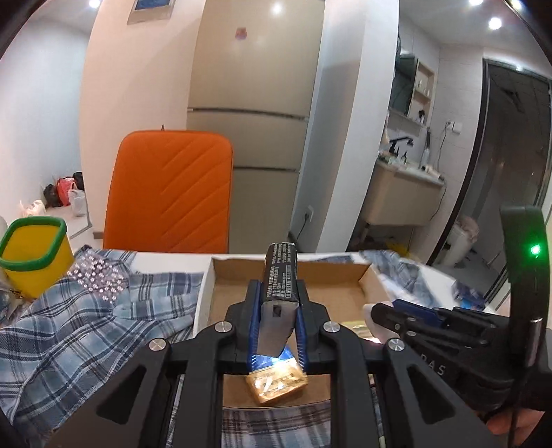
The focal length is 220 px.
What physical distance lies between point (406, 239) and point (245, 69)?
2072mm

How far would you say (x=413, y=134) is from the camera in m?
1.553

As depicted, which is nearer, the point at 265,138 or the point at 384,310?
the point at 384,310

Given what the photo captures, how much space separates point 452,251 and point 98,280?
2.576m

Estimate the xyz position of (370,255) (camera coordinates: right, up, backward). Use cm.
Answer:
(19.6, -6.4, -41.3)

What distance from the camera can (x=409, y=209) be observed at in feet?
4.534

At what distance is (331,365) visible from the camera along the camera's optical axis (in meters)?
0.065

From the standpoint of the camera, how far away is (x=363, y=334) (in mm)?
216

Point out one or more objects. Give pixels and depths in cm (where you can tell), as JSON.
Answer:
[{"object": "blue plaid cloth", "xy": [81, 329]}, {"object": "open cardboard box", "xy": [344, 298], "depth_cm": 29.5}, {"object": "black cigarette pack", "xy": [279, 277], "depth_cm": 11.2}, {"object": "orange chair", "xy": [169, 189], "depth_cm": 46.6}]

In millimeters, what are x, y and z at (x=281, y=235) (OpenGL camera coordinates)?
(28, -58, -1140)

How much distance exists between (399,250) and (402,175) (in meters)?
1.025

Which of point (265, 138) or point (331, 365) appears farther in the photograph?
point (265, 138)

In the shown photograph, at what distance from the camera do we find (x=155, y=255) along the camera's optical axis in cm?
32.2

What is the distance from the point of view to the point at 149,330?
0.195 meters

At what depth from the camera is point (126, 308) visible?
0.211 m

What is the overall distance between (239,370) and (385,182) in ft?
4.536

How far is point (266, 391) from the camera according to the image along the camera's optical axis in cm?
15.2

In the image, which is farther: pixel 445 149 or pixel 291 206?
pixel 445 149
